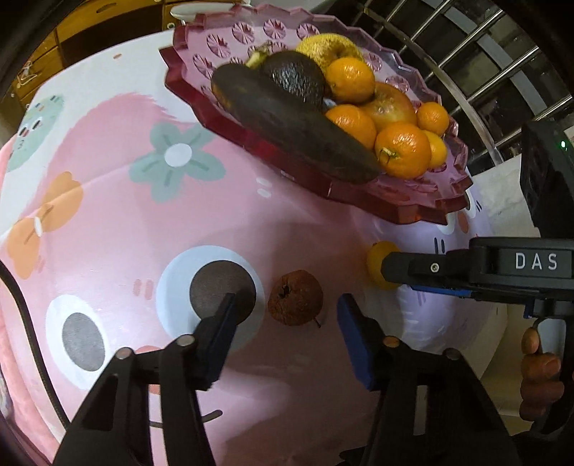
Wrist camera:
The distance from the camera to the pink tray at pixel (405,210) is 0.094 meters.
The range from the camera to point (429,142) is 0.128 meters.
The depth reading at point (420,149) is 0.125 meters.
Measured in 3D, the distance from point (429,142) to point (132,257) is 0.223 meters.
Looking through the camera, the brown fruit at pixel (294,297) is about 0.117 meters away.
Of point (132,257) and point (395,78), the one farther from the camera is point (395,78).
